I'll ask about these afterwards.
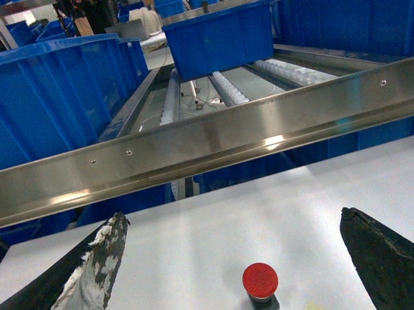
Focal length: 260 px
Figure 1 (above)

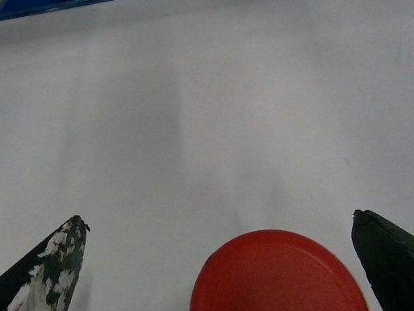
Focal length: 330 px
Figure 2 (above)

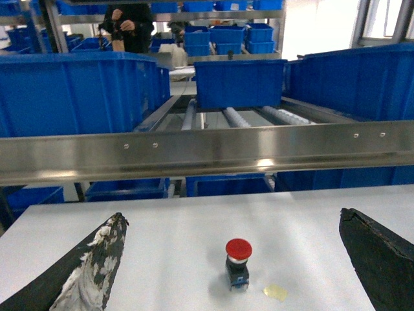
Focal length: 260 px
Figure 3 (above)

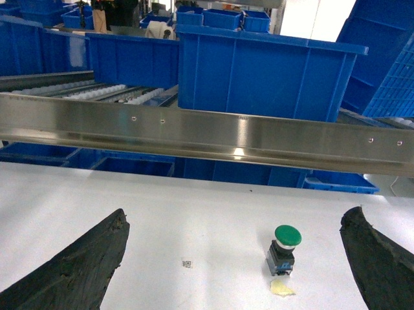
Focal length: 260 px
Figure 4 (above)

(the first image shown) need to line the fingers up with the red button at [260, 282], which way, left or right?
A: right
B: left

A: right

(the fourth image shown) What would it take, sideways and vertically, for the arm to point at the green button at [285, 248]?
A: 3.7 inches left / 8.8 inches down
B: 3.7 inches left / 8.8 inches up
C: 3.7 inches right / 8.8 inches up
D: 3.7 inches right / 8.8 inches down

D: 3.7 inches right / 8.8 inches down

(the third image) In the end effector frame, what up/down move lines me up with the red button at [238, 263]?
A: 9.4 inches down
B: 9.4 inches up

A: 9.4 inches down

